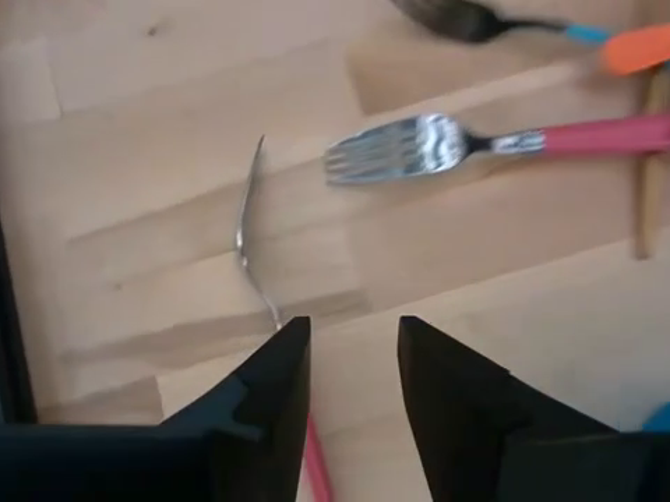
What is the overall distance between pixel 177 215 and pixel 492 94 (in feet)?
0.56

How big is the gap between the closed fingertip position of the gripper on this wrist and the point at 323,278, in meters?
0.11

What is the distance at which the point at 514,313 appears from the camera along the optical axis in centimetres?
22.0

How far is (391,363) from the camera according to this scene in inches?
8.44

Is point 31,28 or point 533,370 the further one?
point 31,28

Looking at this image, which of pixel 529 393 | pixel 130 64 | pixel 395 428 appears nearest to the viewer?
pixel 529 393

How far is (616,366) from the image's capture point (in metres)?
0.22

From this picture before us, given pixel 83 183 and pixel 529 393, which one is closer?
pixel 529 393

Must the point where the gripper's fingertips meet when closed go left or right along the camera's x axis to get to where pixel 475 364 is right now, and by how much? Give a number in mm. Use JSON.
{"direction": "right", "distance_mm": 20}

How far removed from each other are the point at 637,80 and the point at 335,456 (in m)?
0.24

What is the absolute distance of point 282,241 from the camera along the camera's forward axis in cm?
22.2

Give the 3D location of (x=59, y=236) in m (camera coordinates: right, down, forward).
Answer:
(-0.140, -0.007, 0.220)

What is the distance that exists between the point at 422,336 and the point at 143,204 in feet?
0.59

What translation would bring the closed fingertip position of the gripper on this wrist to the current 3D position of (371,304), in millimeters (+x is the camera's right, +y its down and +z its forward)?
(13, 6, 109)

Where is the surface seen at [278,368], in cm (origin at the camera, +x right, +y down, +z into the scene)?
(-1.0, 2.0, 7.5)

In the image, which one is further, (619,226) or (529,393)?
(619,226)

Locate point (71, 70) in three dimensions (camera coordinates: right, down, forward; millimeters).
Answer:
(-141, -97, 234)

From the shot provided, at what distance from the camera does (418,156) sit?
0.722 feet

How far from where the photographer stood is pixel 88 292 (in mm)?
216

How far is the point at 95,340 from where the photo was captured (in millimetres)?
213

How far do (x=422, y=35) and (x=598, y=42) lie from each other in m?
0.09

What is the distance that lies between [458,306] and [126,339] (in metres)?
0.16

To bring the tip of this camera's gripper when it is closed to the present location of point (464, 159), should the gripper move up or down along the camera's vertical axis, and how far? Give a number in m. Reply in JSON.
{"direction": "up", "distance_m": 0.064}

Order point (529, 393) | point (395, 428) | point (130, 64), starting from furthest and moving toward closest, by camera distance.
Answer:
point (130, 64) > point (395, 428) > point (529, 393)

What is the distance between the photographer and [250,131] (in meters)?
0.23

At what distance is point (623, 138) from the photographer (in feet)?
0.72

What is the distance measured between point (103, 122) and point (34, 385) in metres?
0.14
